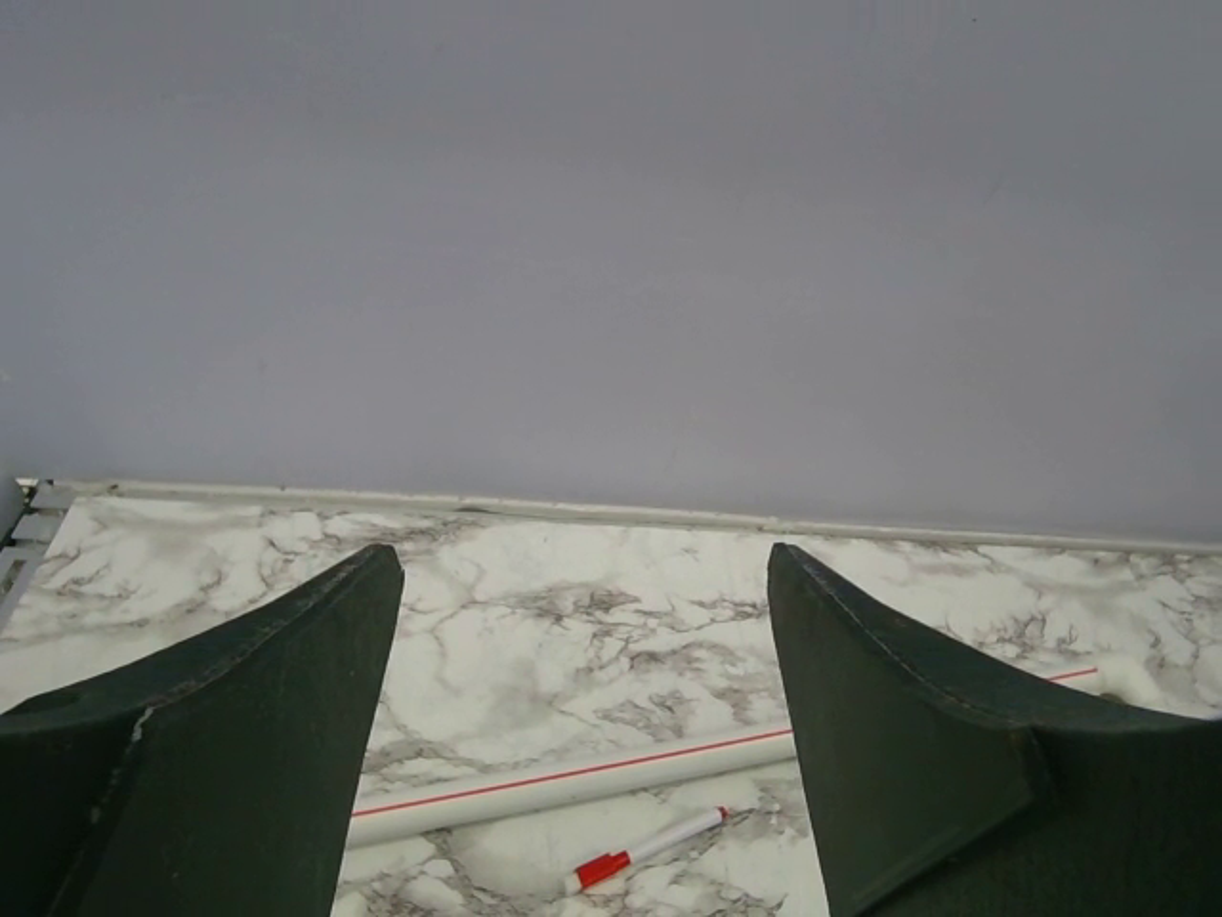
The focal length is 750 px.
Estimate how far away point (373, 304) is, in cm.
47.8
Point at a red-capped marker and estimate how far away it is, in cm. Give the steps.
Position in the image: (608, 864)
Opposite edges: (565, 885), (725, 808)
Span in pixels = √((725 - 565)² + (885 - 808)²) = 178 px
True span ≈ 11.1 cm
Depth = focal length × true span / span in pixels = 750 × 11.1 / 178 = 46.8 cm
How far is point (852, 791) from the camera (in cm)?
9.8
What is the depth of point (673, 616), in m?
0.579
